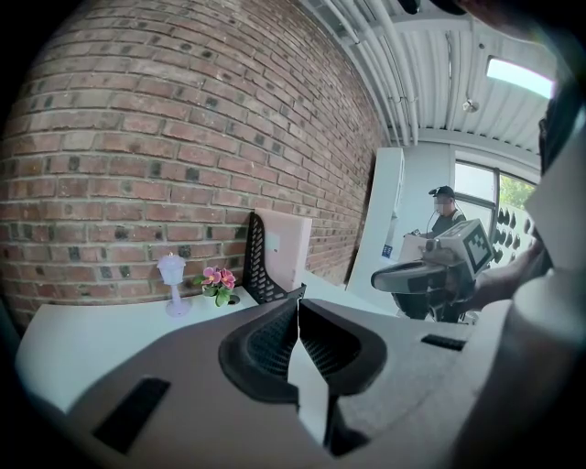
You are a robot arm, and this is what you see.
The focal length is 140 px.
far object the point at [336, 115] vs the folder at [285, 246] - The point at [336, 115]
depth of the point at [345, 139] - 82.7 cm
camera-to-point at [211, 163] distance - 35.5 cm
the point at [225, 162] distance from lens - 38.3 cm
